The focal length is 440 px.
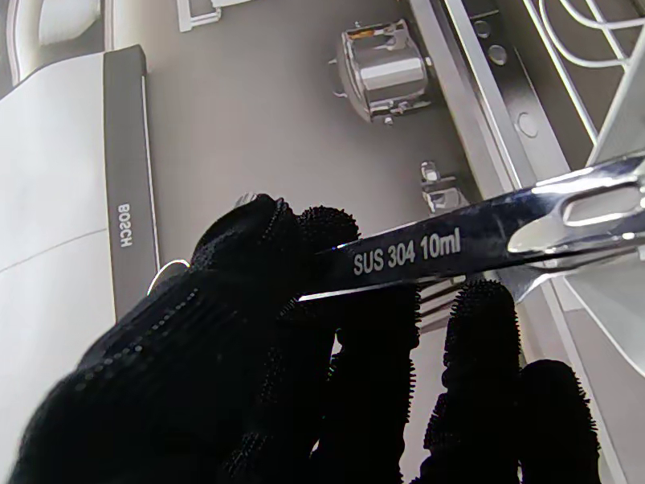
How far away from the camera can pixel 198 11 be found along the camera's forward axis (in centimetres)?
59.4

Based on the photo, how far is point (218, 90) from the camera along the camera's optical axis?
538mm

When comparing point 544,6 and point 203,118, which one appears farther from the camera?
point 203,118

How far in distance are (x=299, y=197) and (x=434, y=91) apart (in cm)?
19.3

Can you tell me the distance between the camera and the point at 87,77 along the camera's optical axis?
22.74 inches

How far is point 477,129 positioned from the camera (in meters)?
0.469

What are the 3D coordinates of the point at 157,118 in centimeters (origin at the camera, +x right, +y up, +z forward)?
(-19.3, 14.4, 53.4)

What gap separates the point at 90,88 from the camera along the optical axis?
56.9cm

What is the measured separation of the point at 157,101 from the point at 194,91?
0.046 meters

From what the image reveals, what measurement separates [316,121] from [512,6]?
0.239 m

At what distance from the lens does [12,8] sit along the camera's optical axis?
2.213 ft

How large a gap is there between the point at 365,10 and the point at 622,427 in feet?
1.715

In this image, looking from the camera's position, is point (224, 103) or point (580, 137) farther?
point (224, 103)

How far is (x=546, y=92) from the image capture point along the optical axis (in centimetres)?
43.7

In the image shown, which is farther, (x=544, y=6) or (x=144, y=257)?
(x=144, y=257)

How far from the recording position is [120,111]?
21.37 inches

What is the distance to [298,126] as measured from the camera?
19.82 inches

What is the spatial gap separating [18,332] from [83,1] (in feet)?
1.520

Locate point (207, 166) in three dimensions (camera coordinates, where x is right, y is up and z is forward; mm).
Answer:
(-127, 83, 500)

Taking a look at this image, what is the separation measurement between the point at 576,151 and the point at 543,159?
0.044 m

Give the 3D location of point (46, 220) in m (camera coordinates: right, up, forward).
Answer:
(-0.314, 0.023, 0.511)
